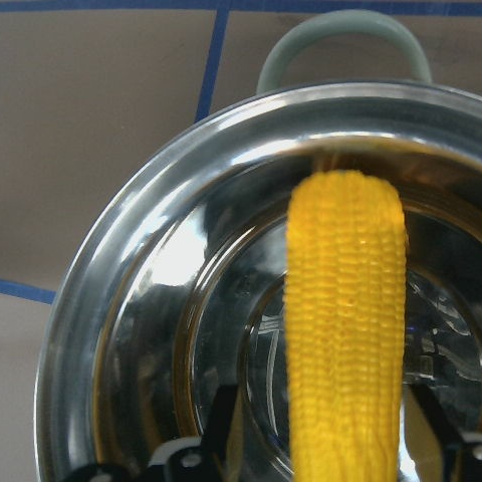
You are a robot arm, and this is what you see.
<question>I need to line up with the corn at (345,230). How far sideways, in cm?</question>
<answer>1.4 cm to the right, roughly.</answer>
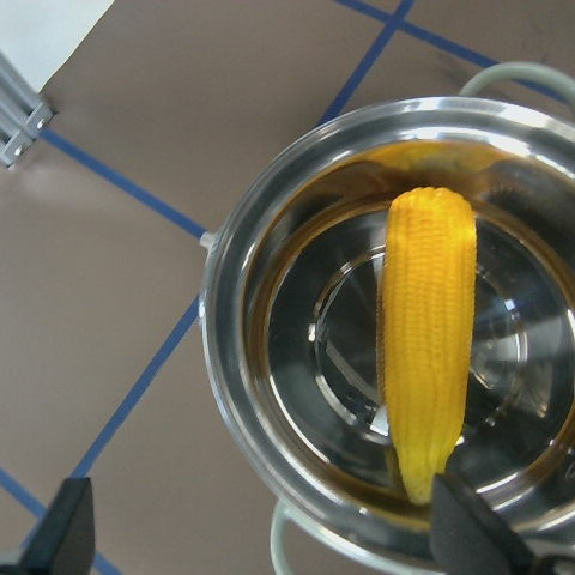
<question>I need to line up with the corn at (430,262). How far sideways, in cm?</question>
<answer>10.9 cm to the right, roughly.</answer>
